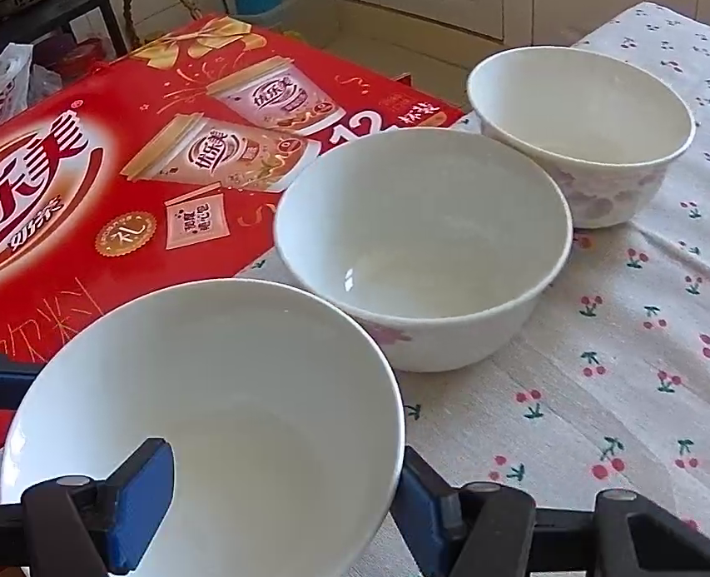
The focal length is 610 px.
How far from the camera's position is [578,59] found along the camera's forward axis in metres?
0.305

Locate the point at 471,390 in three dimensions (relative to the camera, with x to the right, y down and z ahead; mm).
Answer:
(45, 39, 235)

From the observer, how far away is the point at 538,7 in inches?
49.23

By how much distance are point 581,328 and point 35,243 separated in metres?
0.330

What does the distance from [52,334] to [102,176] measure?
5.81 inches

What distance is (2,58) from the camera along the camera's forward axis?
830 mm

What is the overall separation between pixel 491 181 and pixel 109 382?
0.171m

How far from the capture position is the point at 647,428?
216mm

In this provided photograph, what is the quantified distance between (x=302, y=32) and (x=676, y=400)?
1548 millimetres

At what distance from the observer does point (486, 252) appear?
26.0cm

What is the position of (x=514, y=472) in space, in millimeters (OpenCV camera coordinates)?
(58, 64, 209)

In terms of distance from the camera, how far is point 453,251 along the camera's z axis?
270mm

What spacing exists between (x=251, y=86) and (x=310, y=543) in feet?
1.298

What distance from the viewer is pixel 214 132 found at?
1.402ft

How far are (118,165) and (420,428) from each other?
30.6 cm

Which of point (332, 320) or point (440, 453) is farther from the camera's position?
point (440, 453)

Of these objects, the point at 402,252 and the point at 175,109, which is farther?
the point at 175,109

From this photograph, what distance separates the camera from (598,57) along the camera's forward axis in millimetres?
302

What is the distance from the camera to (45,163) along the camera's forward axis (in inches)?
17.04

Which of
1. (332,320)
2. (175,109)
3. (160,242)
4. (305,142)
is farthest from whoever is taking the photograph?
(175,109)

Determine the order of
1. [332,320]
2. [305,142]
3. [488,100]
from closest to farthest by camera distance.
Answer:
1. [332,320]
2. [488,100]
3. [305,142]

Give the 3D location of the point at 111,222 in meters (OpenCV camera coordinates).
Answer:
(-0.153, -0.043, 0.372)

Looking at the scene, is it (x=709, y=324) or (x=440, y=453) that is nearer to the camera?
(x=440, y=453)
